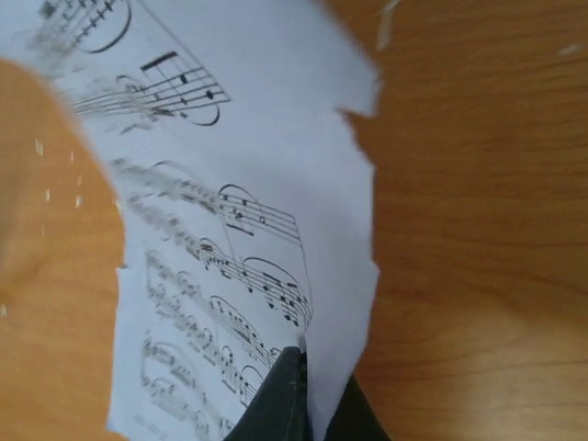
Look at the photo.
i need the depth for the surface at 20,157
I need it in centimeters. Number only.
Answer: 28.3
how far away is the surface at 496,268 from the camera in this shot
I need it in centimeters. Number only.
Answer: 14.7
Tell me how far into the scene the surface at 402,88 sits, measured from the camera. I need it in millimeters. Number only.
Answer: 161
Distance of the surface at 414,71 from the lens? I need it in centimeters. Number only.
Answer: 15.9
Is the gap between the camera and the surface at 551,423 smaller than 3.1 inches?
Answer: nope
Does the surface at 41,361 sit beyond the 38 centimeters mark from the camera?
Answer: nope
